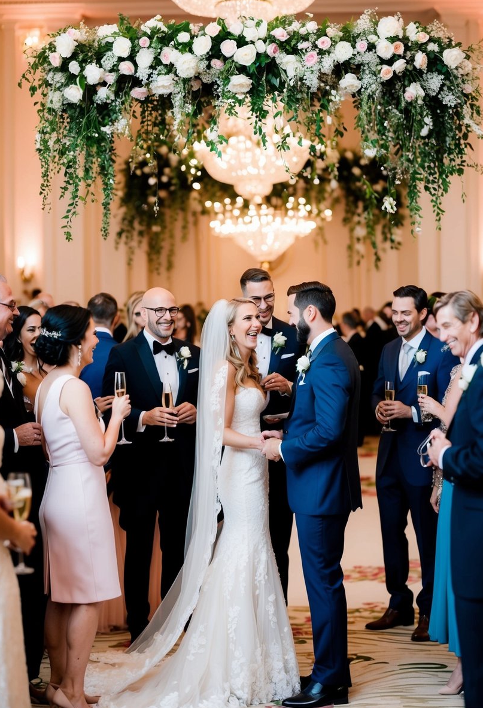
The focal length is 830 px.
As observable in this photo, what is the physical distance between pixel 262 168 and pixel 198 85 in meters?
6.71

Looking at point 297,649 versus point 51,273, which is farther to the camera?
point 51,273

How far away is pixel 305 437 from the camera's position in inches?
146

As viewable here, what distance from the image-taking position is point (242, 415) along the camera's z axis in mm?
4055

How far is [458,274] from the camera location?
11.0m

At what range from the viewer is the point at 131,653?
13.7ft

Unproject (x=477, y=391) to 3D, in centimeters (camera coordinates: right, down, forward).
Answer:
(85, 14, 300)

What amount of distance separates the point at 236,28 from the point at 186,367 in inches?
71.8

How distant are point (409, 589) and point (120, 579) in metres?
1.83

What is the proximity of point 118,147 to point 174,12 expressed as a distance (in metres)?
2.85

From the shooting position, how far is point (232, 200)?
13.3 m

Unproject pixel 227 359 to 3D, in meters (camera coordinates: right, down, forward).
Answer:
(-0.07, 0.03, 4.07)

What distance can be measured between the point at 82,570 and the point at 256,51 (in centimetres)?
271

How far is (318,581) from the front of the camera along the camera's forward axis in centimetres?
379

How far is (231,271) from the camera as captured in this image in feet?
47.5

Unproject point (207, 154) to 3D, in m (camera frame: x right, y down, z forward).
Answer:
(-0.46, -2.72, 11.32)

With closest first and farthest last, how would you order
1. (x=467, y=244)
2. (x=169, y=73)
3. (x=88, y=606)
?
1. (x=88, y=606)
2. (x=169, y=73)
3. (x=467, y=244)

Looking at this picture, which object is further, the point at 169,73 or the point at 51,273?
the point at 51,273

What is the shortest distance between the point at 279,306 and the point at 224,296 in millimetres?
1048

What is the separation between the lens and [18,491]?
8.49 ft

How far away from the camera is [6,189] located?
1073cm

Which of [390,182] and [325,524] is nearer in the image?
[325,524]

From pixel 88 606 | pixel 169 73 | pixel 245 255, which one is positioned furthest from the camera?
pixel 245 255
